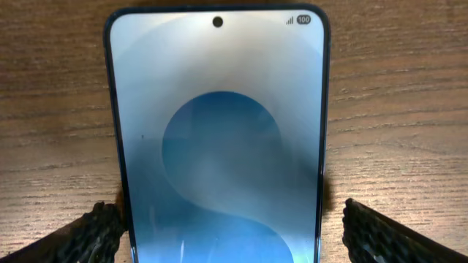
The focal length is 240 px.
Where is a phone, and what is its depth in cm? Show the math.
Pixel: (218, 68)
Edges: (115, 133), (325, 133)
Size in pixels = 325 - 115 = 210 px
Actual size ≈ 7.6 cm
Depth = focal length * actual size / size in pixels = 240 * 7.6 / 210 = 8.7 cm
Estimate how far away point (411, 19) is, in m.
0.09
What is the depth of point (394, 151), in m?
0.10
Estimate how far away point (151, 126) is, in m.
0.08
